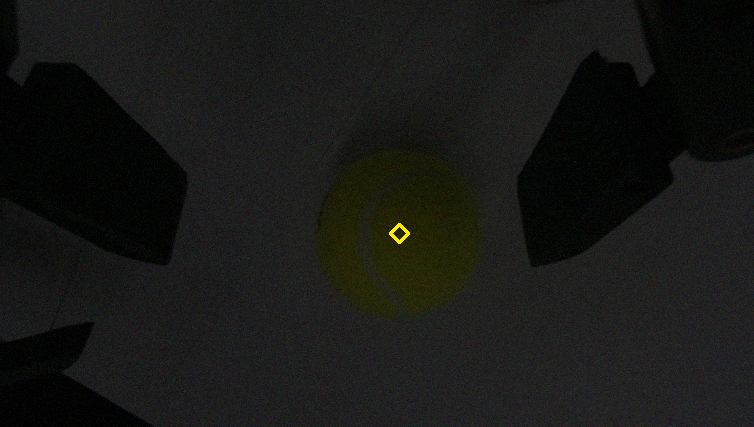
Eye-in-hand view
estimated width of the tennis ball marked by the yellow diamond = 6 cm
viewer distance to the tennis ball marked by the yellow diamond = 12 cm
